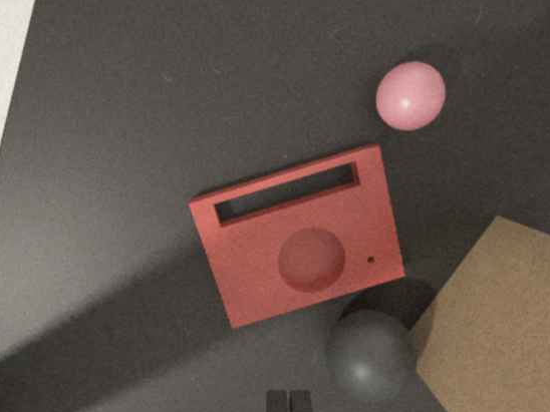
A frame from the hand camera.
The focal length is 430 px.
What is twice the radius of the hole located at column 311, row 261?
5.1 centimeters
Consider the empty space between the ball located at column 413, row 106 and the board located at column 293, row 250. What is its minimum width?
1.5 centimeters
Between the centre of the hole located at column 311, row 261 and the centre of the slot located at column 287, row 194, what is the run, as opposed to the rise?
5.3 centimeters
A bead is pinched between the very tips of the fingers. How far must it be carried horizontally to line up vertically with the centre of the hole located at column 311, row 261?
5.4 centimeters
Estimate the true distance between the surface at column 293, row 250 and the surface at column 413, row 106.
12.8 centimeters
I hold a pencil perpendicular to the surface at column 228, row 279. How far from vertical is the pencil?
0 deg
